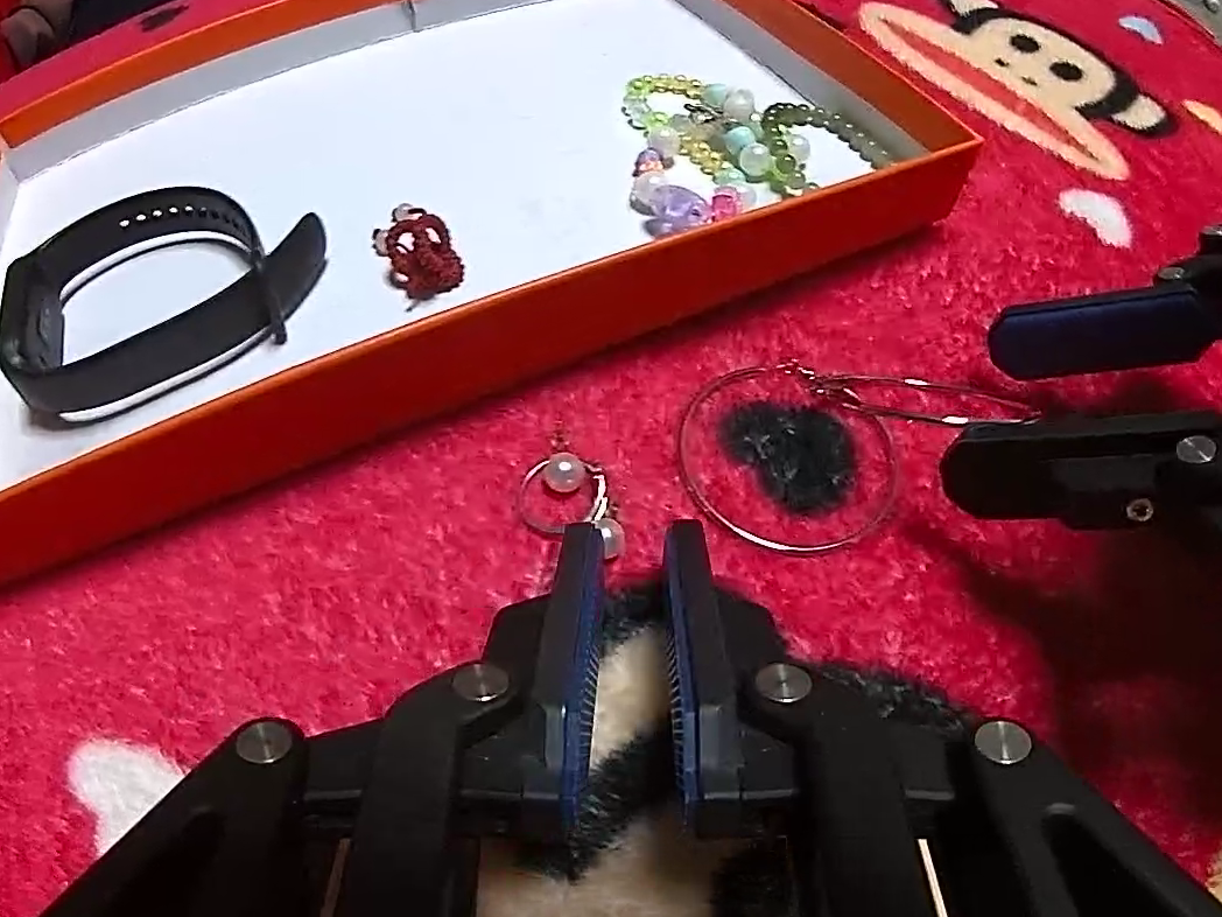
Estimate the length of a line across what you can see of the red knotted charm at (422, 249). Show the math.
True span ~ 2.0 cm
Endpoints: (387, 266), (450, 236)
Span in the image = sqrt((450 - 387)**2 + (266 - 236)**2) = 70 px
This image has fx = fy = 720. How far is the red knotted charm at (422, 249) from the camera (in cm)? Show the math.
Distance from the camera = focal length * true span / span in the image = 720 * 2.0 / 70 = 20.6 cm
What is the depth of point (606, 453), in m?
0.171
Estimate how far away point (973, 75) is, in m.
0.314
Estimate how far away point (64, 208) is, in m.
0.226
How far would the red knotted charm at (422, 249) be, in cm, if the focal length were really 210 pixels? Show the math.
Distance from the camera = focal length * true span / span in the image = 210 * 2.0 / 70 = 6.0 cm
